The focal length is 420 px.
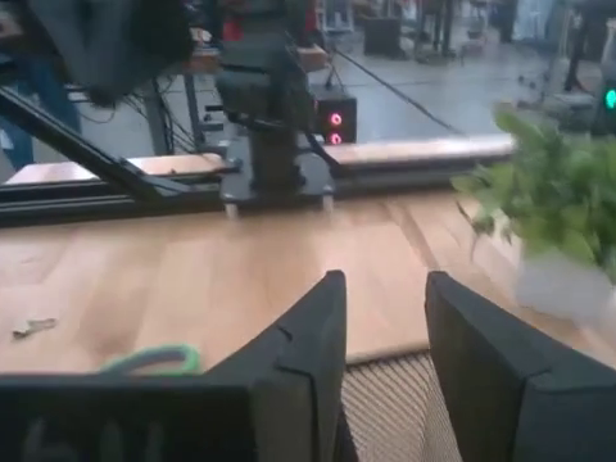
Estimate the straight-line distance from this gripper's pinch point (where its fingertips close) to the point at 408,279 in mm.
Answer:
255

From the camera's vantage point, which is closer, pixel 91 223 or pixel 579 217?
pixel 579 217

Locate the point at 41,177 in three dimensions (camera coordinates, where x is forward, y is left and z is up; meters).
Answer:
(0.561, 0.338, 0.068)

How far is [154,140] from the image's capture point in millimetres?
1714

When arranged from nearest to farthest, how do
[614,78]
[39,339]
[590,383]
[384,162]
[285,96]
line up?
[590,383] → [39,339] → [285,96] → [384,162] → [614,78]

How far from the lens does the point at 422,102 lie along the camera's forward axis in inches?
156.16

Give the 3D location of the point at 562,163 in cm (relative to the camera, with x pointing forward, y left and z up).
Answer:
(24.1, -15.6, 4.1)

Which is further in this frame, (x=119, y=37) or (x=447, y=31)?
(x=447, y=31)

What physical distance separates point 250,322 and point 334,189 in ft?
0.67

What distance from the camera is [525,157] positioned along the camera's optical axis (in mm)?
264

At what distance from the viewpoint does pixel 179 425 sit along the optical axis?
0.117 feet

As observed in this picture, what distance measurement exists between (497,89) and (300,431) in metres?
4.94

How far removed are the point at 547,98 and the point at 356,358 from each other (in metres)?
4.35

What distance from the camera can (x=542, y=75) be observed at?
12.950 feet

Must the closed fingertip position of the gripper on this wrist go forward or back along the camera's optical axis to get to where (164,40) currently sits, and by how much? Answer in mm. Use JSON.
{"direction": "forward", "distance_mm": 92}

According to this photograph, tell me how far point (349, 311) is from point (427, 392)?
0.561ft

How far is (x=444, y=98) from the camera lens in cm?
404.4

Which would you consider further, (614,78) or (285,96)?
(614,78)

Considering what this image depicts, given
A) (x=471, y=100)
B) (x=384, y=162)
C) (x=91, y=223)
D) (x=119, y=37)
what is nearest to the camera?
(x=119, y=37)

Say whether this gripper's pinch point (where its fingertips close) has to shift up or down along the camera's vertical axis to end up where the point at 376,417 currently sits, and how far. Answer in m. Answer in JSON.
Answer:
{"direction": "down", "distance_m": 0.052}

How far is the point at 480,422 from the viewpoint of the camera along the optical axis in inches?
2.83

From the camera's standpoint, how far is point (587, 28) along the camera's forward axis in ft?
10.93

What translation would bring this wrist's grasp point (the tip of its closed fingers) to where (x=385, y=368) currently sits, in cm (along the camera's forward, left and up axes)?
(4.6, -0.8, -3.3)

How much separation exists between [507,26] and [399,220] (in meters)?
4.60

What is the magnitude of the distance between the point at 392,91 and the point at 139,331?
4218mm

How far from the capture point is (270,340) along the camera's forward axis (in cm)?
7.0

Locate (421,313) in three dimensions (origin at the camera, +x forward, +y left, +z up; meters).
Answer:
(0.315, -0.088, -0.064)
